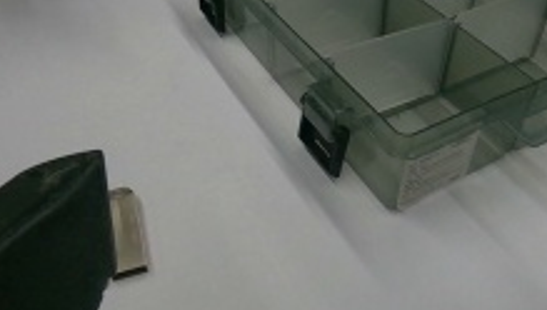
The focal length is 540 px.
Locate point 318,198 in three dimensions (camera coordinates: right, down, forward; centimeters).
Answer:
(1.8, 1.7, 21.4)

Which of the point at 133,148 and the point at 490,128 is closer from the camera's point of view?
the point at 490,128

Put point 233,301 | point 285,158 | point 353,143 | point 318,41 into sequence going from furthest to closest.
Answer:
point 318,41 > point 285,158 > point 353,143 > point 233,301

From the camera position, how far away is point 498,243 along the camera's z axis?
19.4cm

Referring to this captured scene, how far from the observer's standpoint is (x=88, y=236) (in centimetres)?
8.0

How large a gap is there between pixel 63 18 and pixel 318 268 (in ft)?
0.706

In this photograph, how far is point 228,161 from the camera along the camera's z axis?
0.756 ft

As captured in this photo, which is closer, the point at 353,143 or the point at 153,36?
the point at 353,143

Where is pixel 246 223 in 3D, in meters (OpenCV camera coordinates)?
(-0.010, 0.026, 0.207)

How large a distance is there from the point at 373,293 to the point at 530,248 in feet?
0.204

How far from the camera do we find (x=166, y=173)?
0.744ft

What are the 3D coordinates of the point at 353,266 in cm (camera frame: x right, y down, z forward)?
(2.9, 3.9, 19.1)

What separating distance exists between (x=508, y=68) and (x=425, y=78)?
41 mm

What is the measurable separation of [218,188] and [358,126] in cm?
6.3

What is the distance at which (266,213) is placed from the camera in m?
0.210

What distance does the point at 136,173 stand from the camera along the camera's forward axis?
22.7 centimetres

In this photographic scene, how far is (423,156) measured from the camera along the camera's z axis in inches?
7.28

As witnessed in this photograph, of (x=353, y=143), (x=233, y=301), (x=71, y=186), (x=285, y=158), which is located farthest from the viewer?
(x=285, y=158)

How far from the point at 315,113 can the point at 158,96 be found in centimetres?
9.0

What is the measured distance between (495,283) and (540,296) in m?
0.015

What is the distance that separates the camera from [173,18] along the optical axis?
31.2 centimetres

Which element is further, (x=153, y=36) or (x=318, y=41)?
(x=153, y=36)

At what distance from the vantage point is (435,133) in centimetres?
17.9
